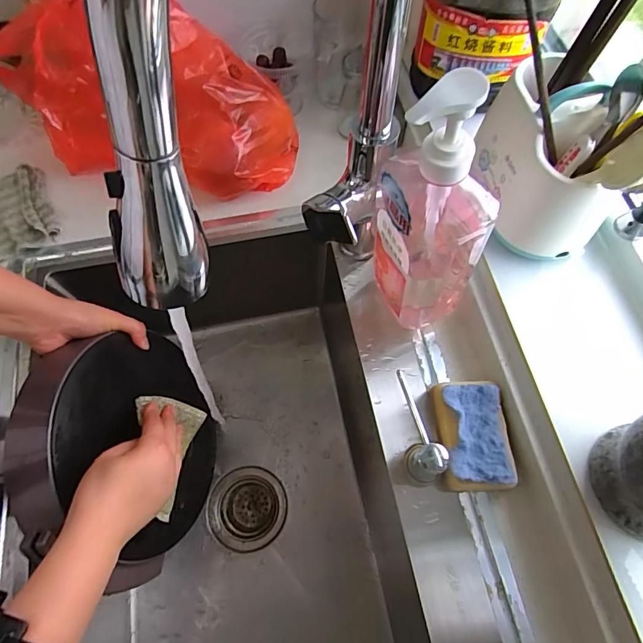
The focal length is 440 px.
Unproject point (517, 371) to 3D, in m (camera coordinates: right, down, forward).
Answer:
(0.196, 0.050, 0.438)

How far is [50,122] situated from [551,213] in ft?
1.87

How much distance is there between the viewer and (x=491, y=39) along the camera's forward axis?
463mm

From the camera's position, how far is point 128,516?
1.208ft

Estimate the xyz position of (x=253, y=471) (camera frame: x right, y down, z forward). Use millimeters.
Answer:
(-101, 224, 651)

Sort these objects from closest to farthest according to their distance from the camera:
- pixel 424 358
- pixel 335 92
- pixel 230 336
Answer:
pixel 424 358, pixel 335 92, pixel 230 336

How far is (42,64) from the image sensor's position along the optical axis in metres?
0.49

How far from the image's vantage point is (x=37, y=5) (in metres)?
0.48

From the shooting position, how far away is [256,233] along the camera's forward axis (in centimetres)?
56.5

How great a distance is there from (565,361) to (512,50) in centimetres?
34.3

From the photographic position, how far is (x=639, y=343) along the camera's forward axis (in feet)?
1.49

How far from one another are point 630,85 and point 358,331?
33.8 centimetres

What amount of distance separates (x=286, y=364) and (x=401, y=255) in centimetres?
37.2

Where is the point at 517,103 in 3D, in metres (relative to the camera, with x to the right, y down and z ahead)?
(0.183, -0.204, 0.409)

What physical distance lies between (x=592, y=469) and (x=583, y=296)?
7.44 inches

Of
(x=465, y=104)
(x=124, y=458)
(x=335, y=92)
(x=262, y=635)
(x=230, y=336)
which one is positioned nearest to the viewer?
(x=465, y=104)

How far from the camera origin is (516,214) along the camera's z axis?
0.43 m

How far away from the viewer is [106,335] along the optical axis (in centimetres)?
49.6

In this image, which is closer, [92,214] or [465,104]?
[465,104]

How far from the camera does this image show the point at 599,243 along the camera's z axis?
44.8 cm

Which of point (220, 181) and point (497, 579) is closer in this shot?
point (497, 579)

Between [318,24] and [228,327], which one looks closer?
[318,24]

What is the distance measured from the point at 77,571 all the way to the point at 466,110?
1.368 ft
